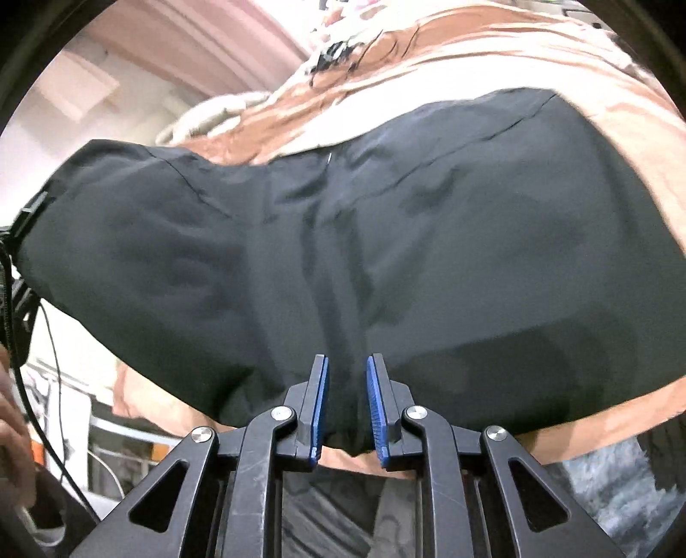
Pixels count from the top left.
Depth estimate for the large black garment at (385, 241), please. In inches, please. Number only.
7.3
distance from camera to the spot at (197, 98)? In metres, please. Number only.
1.257
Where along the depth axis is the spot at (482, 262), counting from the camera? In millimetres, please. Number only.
140
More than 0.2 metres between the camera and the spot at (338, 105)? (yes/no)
Yes
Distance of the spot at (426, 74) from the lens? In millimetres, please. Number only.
365
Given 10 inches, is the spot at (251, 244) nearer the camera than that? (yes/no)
Yes
